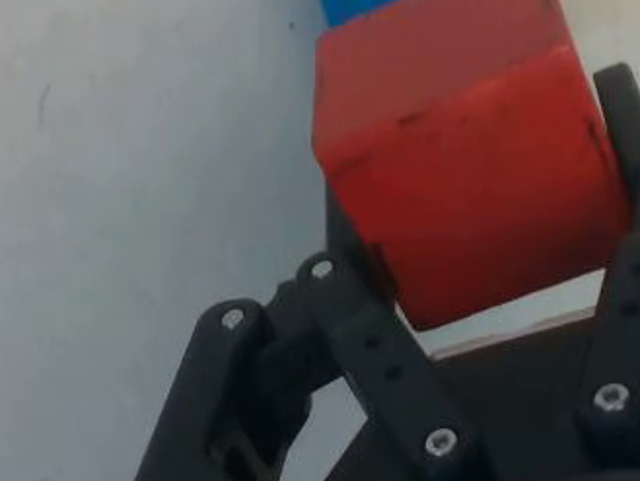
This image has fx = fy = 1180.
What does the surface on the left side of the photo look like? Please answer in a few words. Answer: A plain, pale greyish-white surface
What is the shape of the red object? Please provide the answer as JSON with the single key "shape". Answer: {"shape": "cube"}
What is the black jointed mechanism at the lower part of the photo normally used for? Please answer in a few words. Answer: Gripping and holding objects
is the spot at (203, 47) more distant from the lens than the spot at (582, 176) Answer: Yes.
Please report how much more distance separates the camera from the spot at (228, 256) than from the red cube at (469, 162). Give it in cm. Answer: Compared with the red cube at (469, 162), the spot at (228, 256) is farther from the lens by 21.5 cm.
